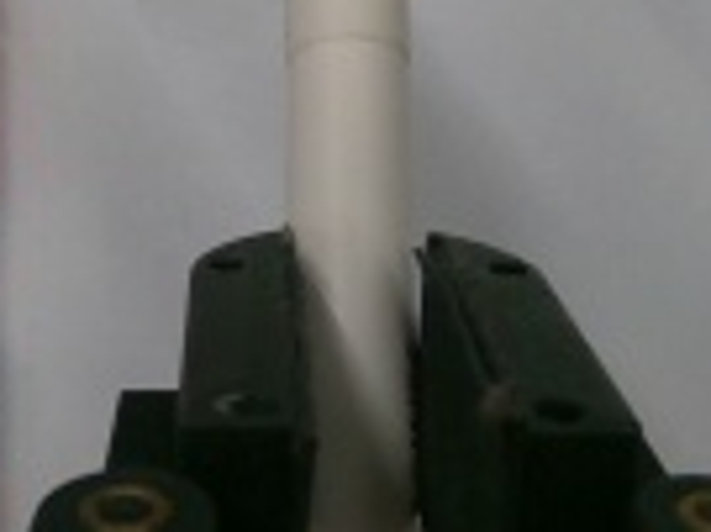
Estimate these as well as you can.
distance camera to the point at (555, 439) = 7.1 cm.
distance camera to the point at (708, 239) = 16.5 cm.
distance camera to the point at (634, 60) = 17.6 cm.
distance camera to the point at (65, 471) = 14.6 cm.
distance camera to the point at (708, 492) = 7.3 cm.
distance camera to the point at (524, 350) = 8.0 cm.
